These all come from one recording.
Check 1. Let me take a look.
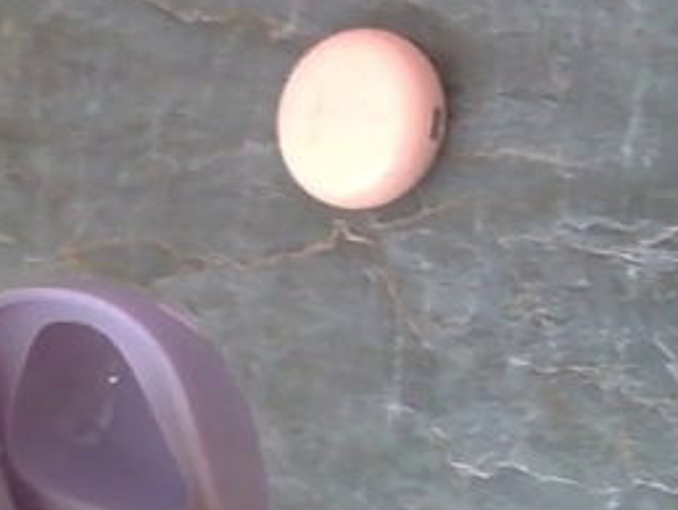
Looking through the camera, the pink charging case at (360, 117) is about 27.4 cm away.
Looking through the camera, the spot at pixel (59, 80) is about 38.6 cm away.
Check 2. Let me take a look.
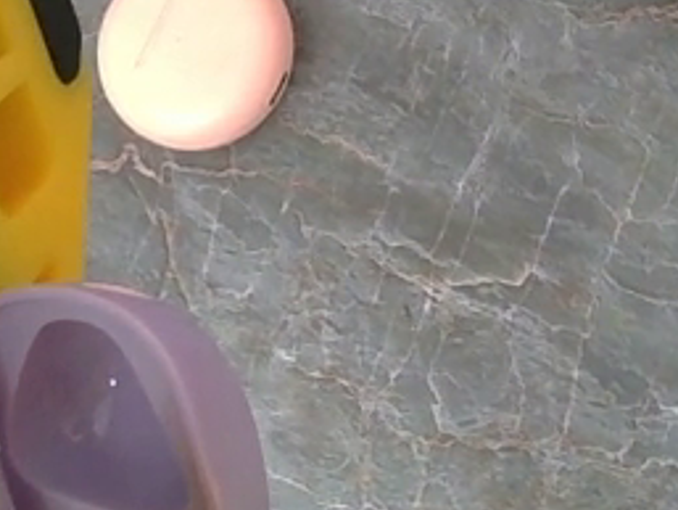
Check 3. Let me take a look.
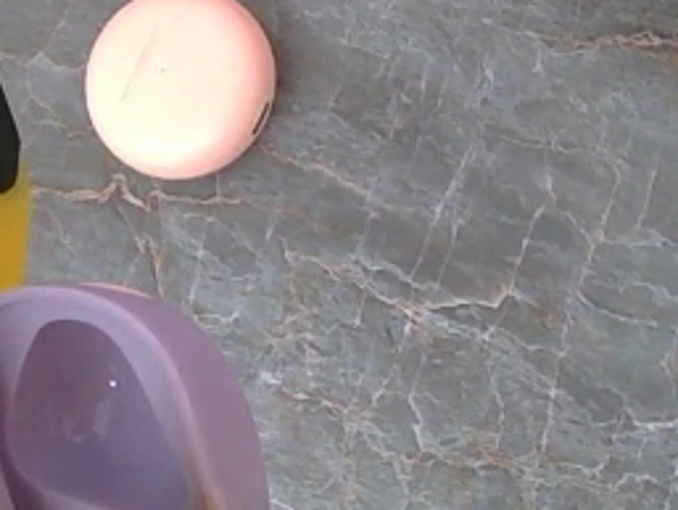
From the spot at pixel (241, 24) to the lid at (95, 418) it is 18.2 cm.
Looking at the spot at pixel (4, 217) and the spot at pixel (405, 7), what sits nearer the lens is the spot at pixel (4, 217).
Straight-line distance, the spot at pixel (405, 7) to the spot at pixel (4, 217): 17.4 cm.
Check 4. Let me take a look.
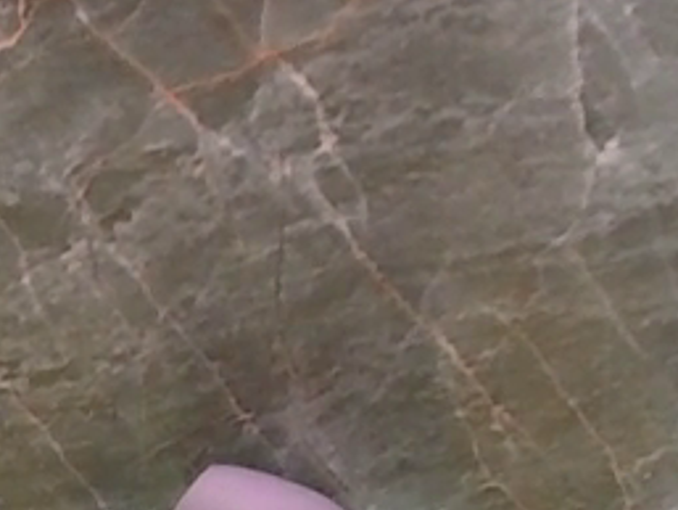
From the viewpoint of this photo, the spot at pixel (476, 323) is 8.9 cm away.
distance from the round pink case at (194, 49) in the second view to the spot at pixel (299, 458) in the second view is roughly 10.1 cm
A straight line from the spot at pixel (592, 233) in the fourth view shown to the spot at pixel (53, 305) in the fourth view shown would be 4.6 cm long.
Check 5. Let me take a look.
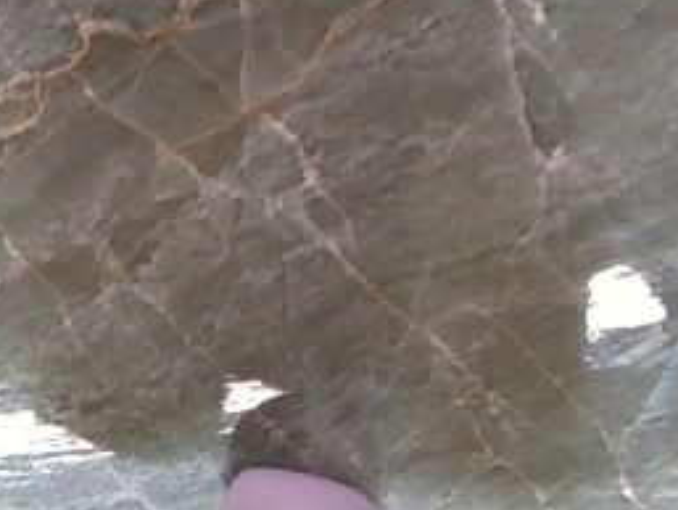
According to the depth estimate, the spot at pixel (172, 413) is 10.5 cm from the camera.
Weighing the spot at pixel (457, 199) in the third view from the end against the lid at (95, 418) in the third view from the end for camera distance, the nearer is the lid at (95, 418) in the third view from the end.
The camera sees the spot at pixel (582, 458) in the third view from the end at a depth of 23.6 cm.
